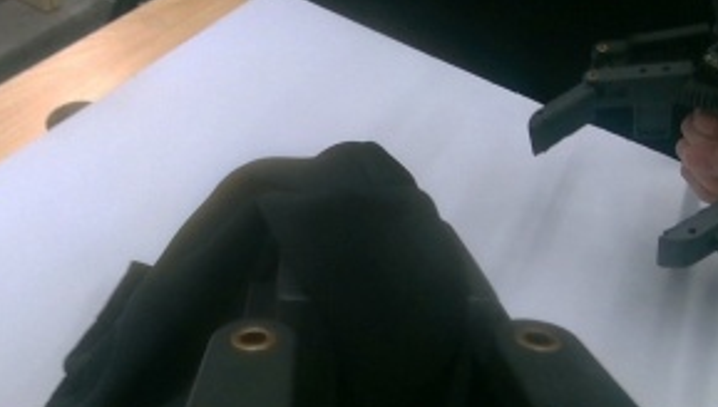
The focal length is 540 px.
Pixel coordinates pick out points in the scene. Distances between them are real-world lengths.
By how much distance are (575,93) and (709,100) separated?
61 millimetres

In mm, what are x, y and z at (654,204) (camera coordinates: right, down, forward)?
(226, 2, 438)

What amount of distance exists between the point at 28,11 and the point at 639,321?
67.75 inches

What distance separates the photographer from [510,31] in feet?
4.191

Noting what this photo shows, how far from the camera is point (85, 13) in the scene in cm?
151.8

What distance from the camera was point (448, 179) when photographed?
42.2cm

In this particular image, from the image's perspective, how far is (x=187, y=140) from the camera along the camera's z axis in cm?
40.6

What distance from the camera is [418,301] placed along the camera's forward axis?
83mm

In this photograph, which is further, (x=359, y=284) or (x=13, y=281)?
(x=13, y=281)

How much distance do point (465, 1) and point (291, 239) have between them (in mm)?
1317

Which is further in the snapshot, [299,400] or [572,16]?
[572,16]

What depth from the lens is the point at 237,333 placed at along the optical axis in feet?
0.232

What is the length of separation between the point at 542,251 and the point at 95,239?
0.996 feet

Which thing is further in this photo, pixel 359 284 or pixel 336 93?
pixel 336 93

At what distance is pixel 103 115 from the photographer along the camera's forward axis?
409 mm

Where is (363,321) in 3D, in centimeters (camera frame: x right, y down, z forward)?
(0.1, 1.8, 8.0)

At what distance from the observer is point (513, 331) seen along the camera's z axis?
7.5 cm

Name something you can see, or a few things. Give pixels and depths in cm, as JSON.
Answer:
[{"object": "black cloth", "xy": [363, 261], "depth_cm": 8.6}]
